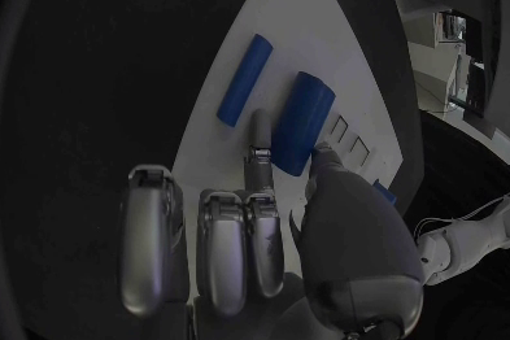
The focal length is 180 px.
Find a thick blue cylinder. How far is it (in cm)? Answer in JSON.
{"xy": [301, 122], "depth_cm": 12.2}
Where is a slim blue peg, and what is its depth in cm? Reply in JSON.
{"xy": [245, 77], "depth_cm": 10.0}
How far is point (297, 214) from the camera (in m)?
0.204
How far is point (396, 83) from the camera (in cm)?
21.6
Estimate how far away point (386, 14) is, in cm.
15.7
